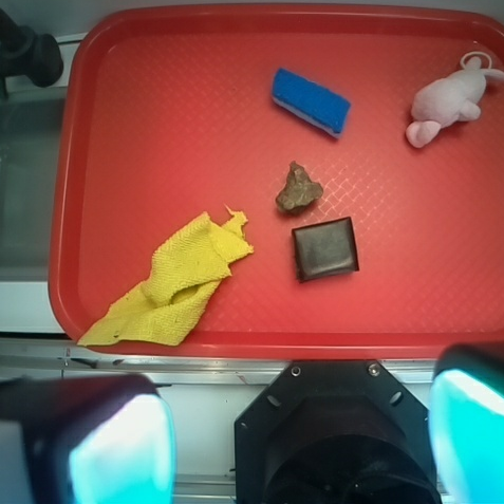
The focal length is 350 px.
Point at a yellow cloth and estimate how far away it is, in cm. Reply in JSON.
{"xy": [179, 281], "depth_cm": 27.4}
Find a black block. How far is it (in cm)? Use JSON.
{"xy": [325, 248], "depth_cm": 27.9}
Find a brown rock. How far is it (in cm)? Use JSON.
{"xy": [297, 189], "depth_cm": 28.1}
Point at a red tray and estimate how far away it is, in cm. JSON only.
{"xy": [490, 314], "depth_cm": 29.4}
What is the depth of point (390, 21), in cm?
30.0
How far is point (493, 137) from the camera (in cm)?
30.5
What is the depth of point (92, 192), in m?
0.29
